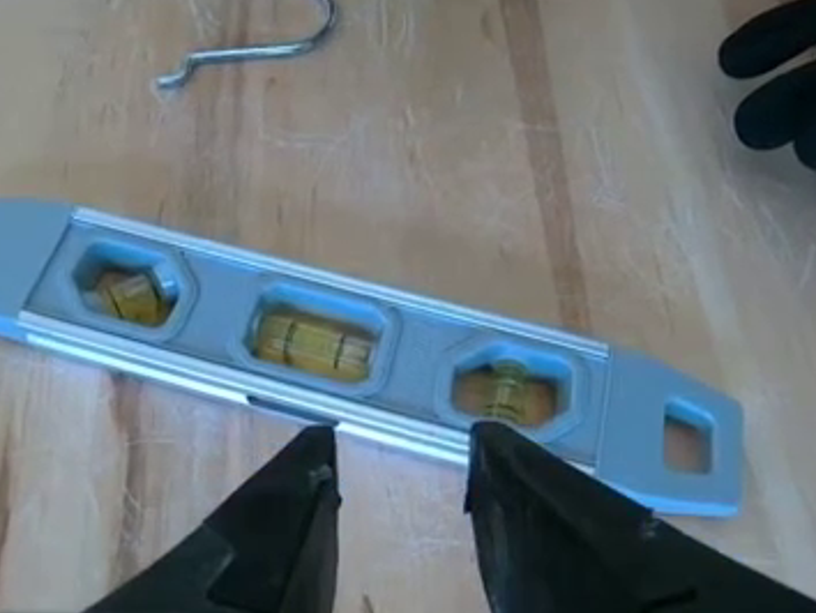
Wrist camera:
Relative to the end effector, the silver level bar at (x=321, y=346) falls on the left.
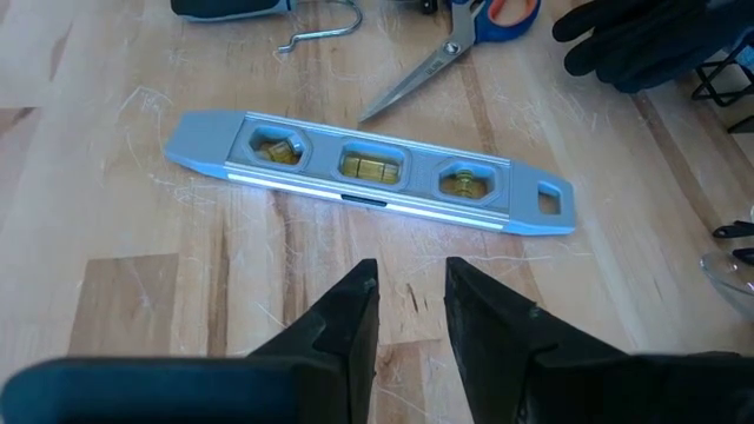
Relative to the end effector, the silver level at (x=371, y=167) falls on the left.
